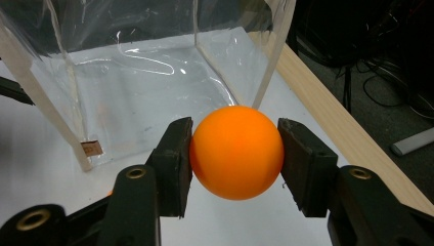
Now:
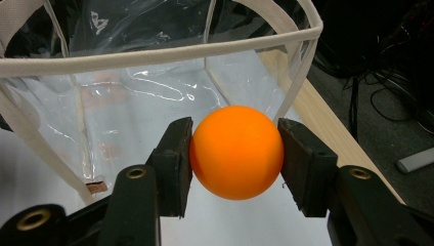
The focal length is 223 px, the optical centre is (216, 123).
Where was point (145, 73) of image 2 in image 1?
[136, 50]
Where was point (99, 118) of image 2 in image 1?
[93, 92]
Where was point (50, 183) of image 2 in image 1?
[46, 151]
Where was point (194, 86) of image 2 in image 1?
[186, 61]
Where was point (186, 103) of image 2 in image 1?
[178, 76]
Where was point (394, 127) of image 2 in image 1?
[388, 112]
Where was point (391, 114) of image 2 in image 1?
[384, 100]
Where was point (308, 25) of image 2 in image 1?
out of view
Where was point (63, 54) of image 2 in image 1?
[55, 28]
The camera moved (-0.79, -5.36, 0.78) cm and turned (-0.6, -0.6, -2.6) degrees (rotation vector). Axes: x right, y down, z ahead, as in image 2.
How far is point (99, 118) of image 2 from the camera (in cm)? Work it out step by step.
In image 1: (93, 92)
Lens distortion: small
Without the rotation = (93, 92) rotated by (0.6, 0.6, 2.6) degrees = (97, 84)
Shift in y = 84 − 118 = -34 px
Pixels from centre = 84 − 123 = -39 px
Depth = (focal length × move down − pixels from centre × move ahead) ÷ shift = (223 × (-5.36) − (-39) × 0.78) ÷ (-34) = (-1195.28 − (-30.42)) ÷ (-34) = -1164.86 ÷ (-34) = 34.3 cm
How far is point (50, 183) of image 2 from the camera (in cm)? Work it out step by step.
In image 1: (46, 151)
Lens distortion: small
Without the rotation = (46, 151) rotated by (0.6, 0.6, 2.6) degrees = (49, 141)
Shift in y = 141 − 183 = -42 px
Pixels from centre = 141 − 123 = 18 px
Depth = (focal length × move down − pixels from centre × move ahead) ÷ shift = (223 × (-5.36) − 18 × 0.78) ÷ (-42) = (-1195.28 − 14.04) ÷ (-42) = -1209.32 ÷ (-42) = 28.8 cm
